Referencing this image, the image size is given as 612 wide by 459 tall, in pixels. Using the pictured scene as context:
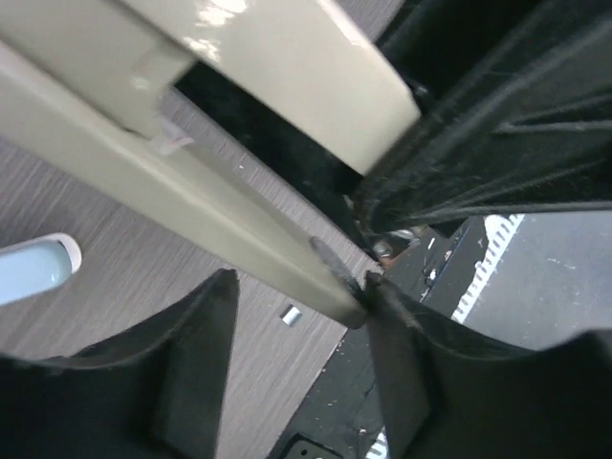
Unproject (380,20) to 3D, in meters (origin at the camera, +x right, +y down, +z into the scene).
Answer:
(0.067, -0.193, 0.341)

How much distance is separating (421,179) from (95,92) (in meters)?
0.065

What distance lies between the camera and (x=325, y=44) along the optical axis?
0.220ft

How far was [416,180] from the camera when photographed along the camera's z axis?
8.3cm

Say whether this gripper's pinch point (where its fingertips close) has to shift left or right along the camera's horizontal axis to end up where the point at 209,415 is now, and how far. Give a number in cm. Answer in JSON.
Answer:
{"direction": "left", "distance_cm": 2.4}

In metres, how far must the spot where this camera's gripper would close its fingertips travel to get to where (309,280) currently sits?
0.043

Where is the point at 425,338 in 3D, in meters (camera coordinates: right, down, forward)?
(0.025, 0.023, 0.080)

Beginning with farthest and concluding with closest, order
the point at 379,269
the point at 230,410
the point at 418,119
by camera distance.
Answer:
the point at 379,269, the point at 230,410, the point at 418,119

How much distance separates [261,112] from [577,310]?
0.585 m

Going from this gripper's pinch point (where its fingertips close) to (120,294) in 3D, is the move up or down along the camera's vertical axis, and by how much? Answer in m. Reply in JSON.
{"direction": "down", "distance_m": 0.028}

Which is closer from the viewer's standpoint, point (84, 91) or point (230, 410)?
point (84, 91)

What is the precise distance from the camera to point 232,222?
0.086 m

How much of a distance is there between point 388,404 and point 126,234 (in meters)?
0.236

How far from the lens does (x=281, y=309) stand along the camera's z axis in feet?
1.093

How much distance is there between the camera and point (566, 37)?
68 mm

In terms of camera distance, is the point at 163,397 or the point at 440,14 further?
the point at 440,14

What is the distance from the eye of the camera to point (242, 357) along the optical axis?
32.3cm

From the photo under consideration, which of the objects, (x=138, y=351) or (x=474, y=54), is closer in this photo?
(x=138, y=351)

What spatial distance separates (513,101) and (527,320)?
1.576 feet

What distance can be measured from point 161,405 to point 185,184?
43 mm

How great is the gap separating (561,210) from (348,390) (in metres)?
0.317

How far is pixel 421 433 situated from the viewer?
3.06 inches

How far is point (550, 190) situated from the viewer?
0.316 feet

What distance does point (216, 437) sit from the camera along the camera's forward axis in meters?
0.115

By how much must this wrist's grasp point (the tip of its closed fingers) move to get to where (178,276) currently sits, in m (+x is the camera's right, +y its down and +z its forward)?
(-0.098, 0.017, 0.145)

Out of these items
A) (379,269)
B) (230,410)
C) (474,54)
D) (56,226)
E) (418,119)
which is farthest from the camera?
(379,269)

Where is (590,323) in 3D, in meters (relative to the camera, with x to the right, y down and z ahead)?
(0.401, 0.130, 0.524)
